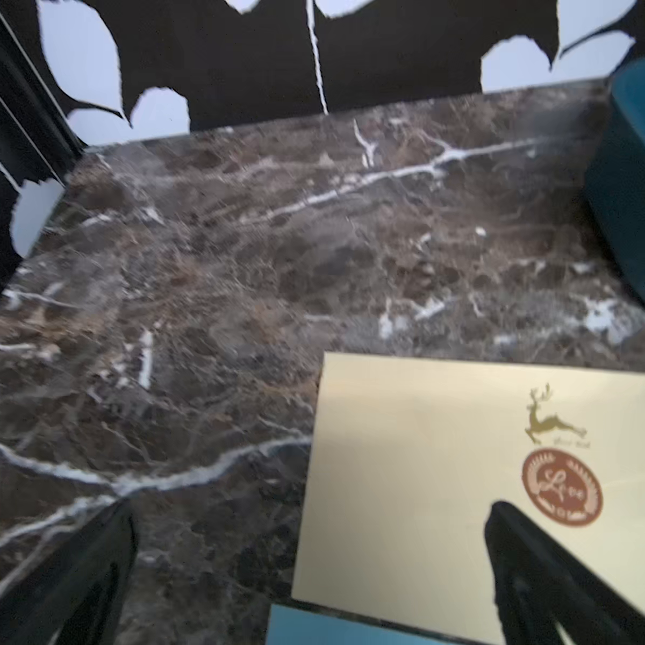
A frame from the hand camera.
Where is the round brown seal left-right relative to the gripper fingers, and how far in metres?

right 0.113

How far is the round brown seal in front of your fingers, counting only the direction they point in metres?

0.048

